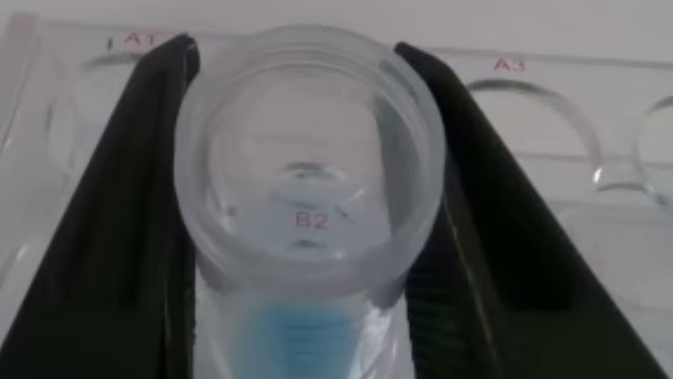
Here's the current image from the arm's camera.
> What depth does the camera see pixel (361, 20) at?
Roughly 23.9 cm.
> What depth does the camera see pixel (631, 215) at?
Roughly 21.1 cm.
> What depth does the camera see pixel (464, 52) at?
Roughly 23.4 cm.
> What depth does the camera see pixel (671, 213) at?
Roughly 21.2 cm.
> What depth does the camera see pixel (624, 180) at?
Roughly 21.7 cm.
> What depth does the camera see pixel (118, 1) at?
Roughly 23.7 cm.
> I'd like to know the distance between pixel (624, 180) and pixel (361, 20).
roughly 8.7 cm
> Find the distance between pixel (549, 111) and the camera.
I'd say 22.7 cm.
